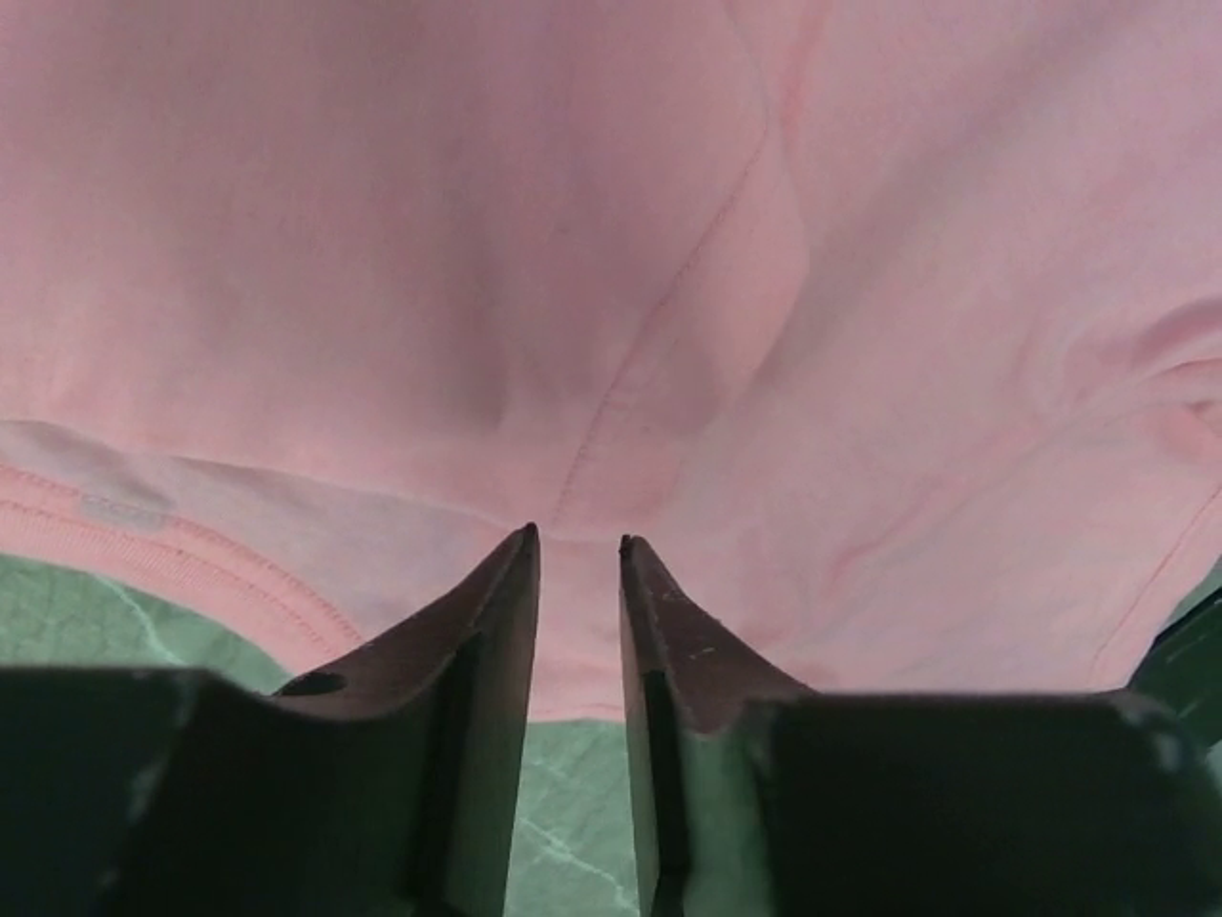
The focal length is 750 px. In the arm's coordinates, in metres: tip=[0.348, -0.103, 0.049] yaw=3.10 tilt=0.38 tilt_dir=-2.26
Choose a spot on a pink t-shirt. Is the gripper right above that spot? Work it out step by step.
Pink t-shirt: at (825, 297)
Spot straight below the gripper: (547, 445)
Gap right in the picture ≈ 0.069 m
Gap up in the picture ≈ 0.033 m
Picture right, in the arm's axes = (cos(yaw), sin(yaw)) = (cos(3.10), sin(3.10)) = (-0.999, 0.042)
Picture up, in the arm's axes = (-sin(yaw), cos(yaw)) = (-0.042, -0.999)
Move = gap right × picture right + gap up × picture up = 0.069 × (-0.999, 0.042) + 0.033 × (-0.042, -0.999) = (-0.070, -0.030) m
Target = tip + move = (0.348, -0.103) + (-0.070, -0.030) = (0.278, -0.133) m
Distance to move = √((-0.070)² + (-0.030)²) = 0.076 m
Lined up (within 0.02 m)? 0.076 ≥ 0.02, so no
